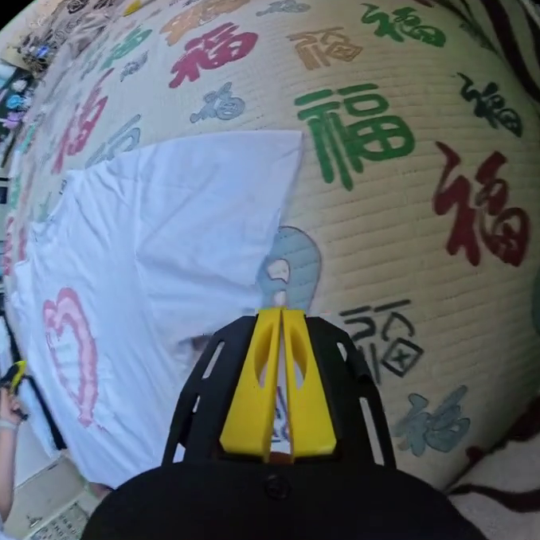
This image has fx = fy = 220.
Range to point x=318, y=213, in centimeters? Close to 17.4 centimeters.
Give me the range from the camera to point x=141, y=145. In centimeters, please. Estimated at 22.9 centimeters.
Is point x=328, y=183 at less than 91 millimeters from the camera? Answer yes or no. No.
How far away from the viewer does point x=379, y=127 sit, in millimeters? It's about 162 millimeters away.
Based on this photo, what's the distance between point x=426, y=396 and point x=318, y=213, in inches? Approximately 7.2 inches.
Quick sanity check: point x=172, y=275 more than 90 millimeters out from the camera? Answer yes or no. Yes.
